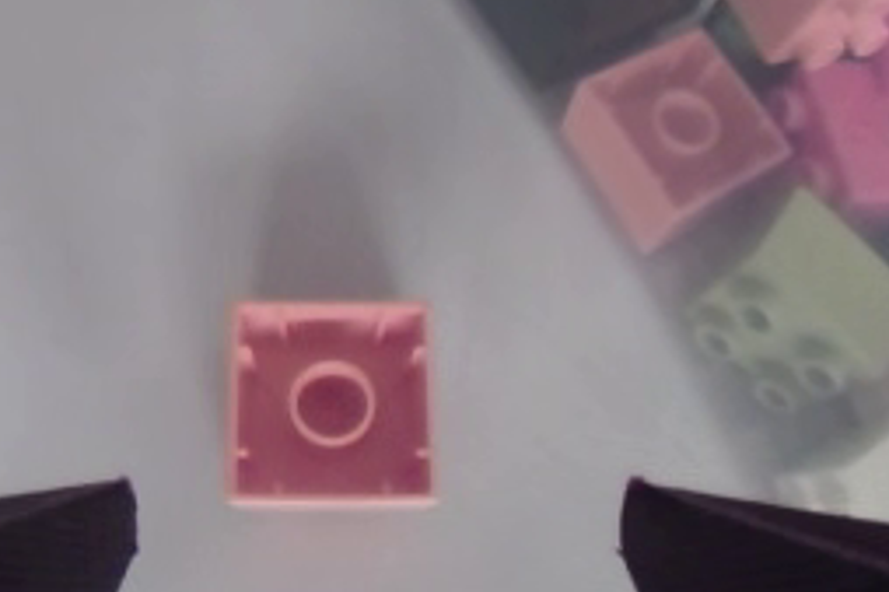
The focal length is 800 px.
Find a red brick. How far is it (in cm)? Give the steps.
Location: (330, 404)
Edge pixels: (229, 402), (428, 402)
Size in the image = 428 - 229 = 199 px
Physical size: about 3.1 cm
Distance = focal length * physical size / size in the image = 800 * 3.1 / 199 = 12.5 cm
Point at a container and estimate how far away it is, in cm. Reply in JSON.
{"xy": [106, 92], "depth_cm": 16.0}
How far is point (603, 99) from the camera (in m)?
0.139
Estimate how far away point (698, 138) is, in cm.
13.8
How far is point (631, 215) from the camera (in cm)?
14.7
